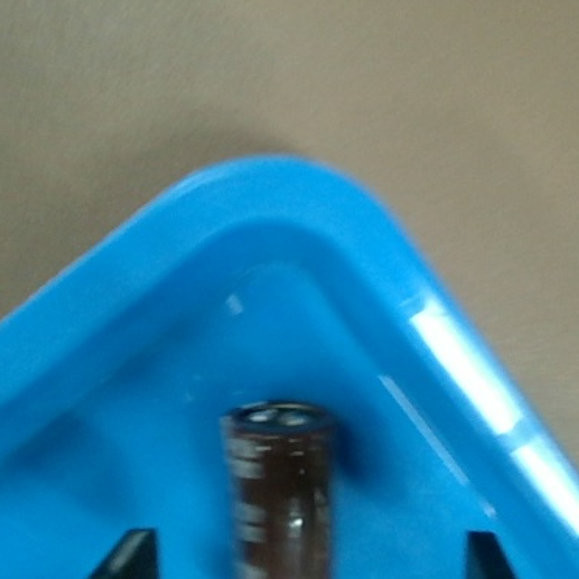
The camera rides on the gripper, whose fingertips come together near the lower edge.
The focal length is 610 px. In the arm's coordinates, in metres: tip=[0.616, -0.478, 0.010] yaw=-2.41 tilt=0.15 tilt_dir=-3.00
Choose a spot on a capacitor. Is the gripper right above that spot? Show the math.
Capacitor: at (280, 526)
Where the gripper would land: (311, 570)
Gap right in the picture ≈ -0.008 m
Gap up in the picture ≈ 0.023 m
Picture right, in the arm's axes = (cos(yaw), sin(yaw)) = (cos(-2.41), sin(-2.41)) = (-0.744, -0.668)
Picture up, in the arm's axes = (-sin(yaw), cos(yaw)) = (0.668, -0.744)
Move = gap right × picture right + gap up × picture up = -0.008 × (-0.744, -0.668) + 0.023 × (0.668, -0.744) = (0.021, -0.012) m
Goal = tip + move = (0.616, -0.478) + (0.021, -0.012) = (0.637, -0.490) m
Distance to move = √(0.021² + (-0.012)²) = 0.024 m
Lined up (within 0.02 m)? 0.024 ≥ 0.02, so no
